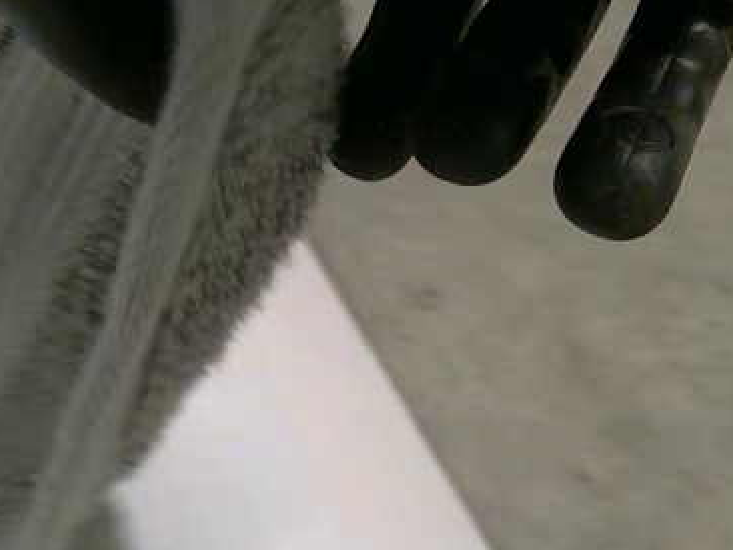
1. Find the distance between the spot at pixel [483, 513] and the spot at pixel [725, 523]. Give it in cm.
They're about 19.5 centimetres apart.
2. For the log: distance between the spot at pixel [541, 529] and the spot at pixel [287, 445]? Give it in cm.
Around 26.0 centimetres, point to point.
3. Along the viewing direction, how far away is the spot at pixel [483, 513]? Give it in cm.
The depth is 69.7 centimetres.
